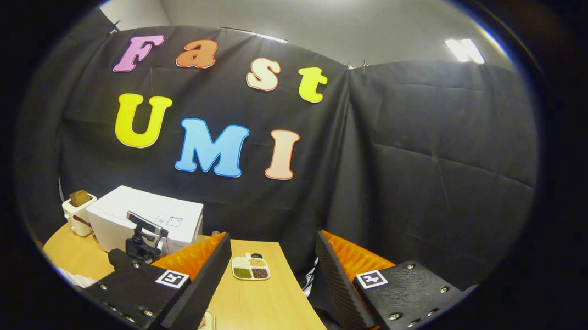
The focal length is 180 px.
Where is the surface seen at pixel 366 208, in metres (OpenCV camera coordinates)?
(0.377, 0.253, 0.826)

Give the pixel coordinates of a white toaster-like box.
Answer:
[78,210]

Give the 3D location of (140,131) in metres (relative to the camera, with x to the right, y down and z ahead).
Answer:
(-0.746, -0.185, 0.604)

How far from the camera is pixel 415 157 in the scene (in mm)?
674

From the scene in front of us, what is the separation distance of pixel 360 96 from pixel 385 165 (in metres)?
0.513

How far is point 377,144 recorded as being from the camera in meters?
0.838

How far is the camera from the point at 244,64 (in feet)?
2.536

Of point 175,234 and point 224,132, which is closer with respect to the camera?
point 175,234

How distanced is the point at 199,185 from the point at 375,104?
107.1 centimetres

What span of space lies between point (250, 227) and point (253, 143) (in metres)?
0.516

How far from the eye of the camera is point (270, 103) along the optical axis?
2.848ft

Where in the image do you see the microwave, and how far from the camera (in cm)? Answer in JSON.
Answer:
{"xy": [153, 213], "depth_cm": 43.9}

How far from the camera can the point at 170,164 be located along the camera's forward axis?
2.303ft

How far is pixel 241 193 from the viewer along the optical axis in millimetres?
862

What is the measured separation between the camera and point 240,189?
857 millimetres

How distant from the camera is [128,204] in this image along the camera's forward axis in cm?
41.2

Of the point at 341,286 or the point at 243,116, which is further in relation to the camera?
the point at 243,116

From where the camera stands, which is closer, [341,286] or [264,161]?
[341,286]

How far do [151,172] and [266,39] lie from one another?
108.1 centimetres
